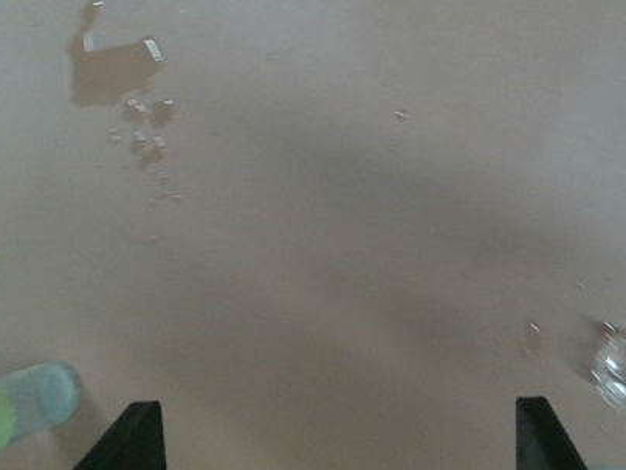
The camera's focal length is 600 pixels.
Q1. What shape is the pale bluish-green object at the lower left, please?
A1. Roughly cylindrical, with a rounded end

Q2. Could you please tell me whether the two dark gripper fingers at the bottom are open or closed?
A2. The gripper fingers are open, with a wide gap between them.

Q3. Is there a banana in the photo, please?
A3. No, there isn't.

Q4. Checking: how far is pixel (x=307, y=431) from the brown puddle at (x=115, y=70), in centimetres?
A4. Looks like 44.5 cm.

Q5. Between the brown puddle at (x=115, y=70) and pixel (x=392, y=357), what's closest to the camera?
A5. Going with pixel (x=392, y=357).

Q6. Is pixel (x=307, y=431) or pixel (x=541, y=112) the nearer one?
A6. Pixel (x=541, y=112) is nearer.

